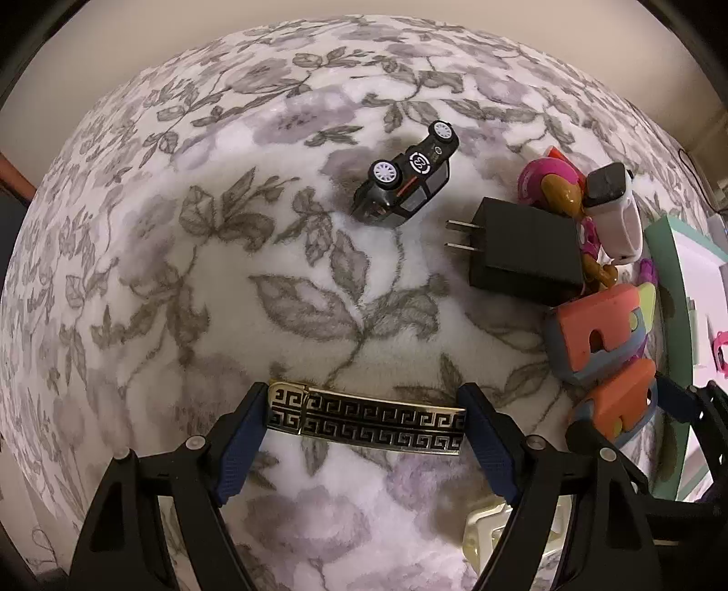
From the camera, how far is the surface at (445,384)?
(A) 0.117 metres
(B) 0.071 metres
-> A
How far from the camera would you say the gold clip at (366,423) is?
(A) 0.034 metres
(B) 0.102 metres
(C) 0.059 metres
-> B
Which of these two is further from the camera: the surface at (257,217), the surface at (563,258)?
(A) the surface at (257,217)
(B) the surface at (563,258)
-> A
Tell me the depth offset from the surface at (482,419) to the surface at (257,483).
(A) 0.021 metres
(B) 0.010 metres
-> A
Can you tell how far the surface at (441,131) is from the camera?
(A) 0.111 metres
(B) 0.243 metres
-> A
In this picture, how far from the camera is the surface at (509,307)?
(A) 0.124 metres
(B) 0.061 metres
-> A
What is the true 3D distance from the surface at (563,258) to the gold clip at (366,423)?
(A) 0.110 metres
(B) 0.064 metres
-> A
